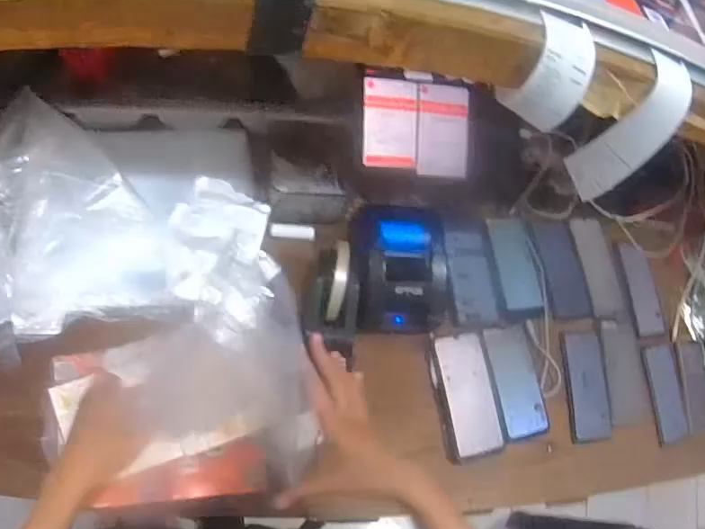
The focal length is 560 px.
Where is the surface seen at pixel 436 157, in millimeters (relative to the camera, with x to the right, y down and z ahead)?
(121, -147, 762)

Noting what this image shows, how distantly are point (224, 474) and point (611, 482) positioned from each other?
0.60 m

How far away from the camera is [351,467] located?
17.73 inches

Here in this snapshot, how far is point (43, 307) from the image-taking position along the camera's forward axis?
0.60 m

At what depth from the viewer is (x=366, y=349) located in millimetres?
702

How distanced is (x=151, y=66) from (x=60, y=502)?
0.58m

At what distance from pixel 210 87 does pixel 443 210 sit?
0.38m

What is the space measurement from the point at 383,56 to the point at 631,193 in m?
0.66

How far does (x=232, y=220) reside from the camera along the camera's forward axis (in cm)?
70.4

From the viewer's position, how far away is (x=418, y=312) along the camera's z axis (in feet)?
2.29

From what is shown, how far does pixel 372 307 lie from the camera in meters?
0.68

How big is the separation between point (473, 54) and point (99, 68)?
0.52 m

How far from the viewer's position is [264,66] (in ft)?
2.48

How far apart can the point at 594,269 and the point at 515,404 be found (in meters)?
0.29

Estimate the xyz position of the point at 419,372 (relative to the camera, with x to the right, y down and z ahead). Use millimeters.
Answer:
(91, 138, 719)

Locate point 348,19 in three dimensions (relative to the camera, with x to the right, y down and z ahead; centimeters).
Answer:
(0.5, -19.2, 40.9)

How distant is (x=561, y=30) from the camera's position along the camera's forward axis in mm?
448

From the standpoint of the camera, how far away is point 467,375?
72.6 centimetres
